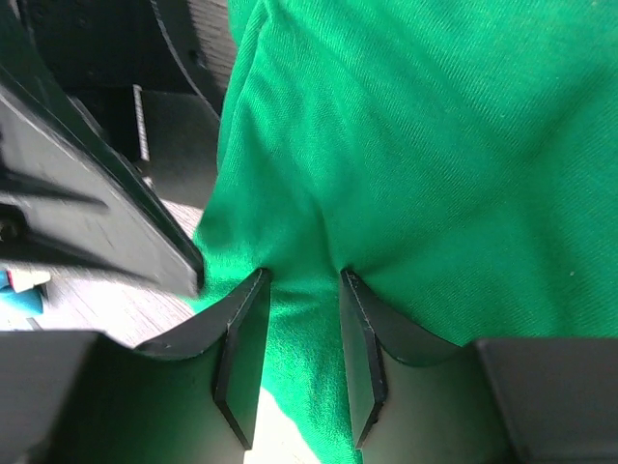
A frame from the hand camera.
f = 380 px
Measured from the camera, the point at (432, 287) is 121 mm away.
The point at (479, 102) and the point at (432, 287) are 56 mm apart.
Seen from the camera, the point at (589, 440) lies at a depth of 30 mm.
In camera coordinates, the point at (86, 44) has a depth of 146 mm.
